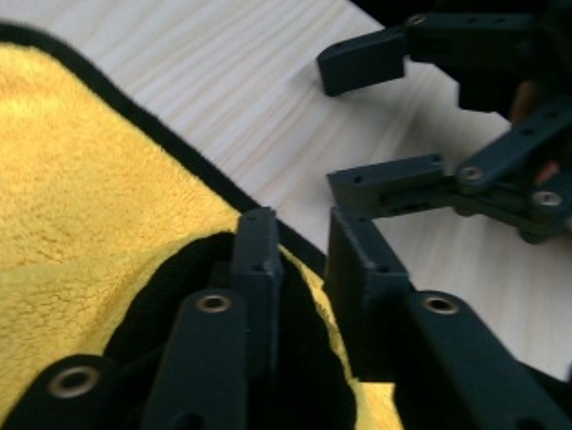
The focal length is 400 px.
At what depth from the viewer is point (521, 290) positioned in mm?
188

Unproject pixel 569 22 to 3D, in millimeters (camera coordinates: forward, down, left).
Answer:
(145, -68, -100)

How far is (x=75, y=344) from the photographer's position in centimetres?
8.5

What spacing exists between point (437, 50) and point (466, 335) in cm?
15.1

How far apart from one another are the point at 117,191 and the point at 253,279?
2.87 inches

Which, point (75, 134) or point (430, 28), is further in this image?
point (430, 28)

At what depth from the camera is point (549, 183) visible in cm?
12.3

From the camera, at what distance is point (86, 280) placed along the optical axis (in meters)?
0.099

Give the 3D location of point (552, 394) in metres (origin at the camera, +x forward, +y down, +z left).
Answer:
(0.056, 0.025, -0.037)

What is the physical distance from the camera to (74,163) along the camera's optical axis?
0.406 feet

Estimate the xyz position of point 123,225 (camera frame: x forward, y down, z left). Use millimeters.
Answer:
(121, 3, 51)

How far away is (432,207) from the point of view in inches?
5.71

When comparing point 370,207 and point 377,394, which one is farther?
point 370,207

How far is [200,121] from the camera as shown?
6.34 inches

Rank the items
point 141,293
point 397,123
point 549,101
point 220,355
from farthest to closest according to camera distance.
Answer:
1. point 397,123
2. point 549,101
3. point 141,293
4. point 220,355

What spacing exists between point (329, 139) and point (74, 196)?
11.6cm

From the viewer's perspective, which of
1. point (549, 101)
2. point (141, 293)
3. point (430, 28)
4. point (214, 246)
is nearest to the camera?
point (141, 293)

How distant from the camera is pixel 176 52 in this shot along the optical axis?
177 millimetres

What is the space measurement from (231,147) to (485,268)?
0.127m

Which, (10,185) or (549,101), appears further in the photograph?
(549,101)

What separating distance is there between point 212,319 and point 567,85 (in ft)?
0.478

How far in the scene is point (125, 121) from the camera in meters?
0.141

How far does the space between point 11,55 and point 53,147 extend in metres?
0.036
